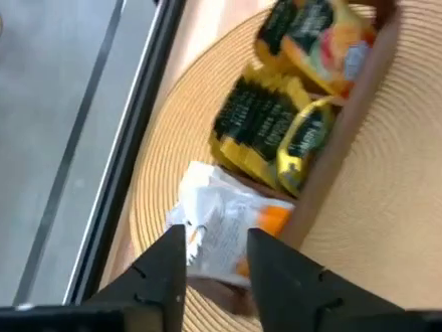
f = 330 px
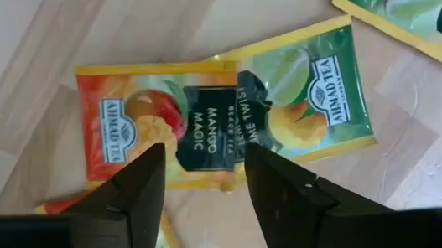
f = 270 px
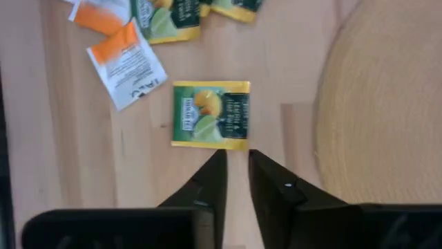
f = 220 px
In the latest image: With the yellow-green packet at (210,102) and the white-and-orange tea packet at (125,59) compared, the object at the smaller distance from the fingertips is the yellow-green packet.
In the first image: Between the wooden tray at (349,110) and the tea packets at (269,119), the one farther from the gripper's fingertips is the wooden tray.
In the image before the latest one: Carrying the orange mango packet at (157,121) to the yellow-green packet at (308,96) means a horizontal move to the right in the frame.
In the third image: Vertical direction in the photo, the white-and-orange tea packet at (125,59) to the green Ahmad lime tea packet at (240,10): up.
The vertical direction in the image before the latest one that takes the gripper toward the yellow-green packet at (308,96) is up.
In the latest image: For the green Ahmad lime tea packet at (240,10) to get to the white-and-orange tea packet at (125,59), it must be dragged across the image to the left.
